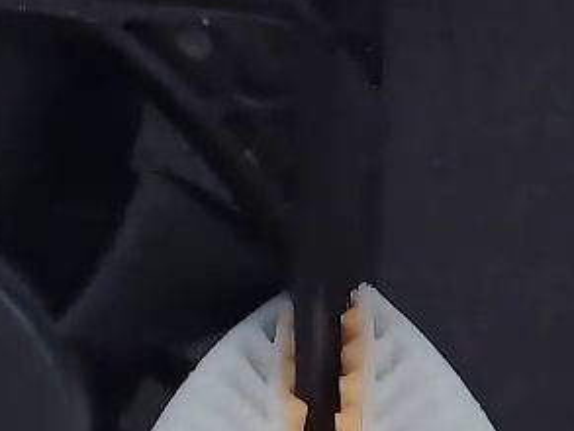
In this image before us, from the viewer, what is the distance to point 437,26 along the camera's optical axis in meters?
0.220

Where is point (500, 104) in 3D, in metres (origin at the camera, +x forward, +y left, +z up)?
(0.223, -0.045, 0.023)

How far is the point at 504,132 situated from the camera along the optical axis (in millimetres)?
225

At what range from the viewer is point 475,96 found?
8.82 inches

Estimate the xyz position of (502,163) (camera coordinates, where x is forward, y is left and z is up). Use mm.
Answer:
(228, -46, 11)

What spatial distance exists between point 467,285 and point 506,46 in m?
0.056

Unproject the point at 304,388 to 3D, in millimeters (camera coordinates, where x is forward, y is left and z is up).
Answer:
(132, -2, -21)

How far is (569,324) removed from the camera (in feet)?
0.785

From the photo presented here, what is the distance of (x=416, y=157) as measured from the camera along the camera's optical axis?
232 millimetres

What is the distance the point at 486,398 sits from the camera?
0.251 meters

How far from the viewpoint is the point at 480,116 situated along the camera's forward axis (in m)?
0.225

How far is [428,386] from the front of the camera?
0.130 metres

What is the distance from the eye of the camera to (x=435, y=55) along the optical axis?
0.222 meters
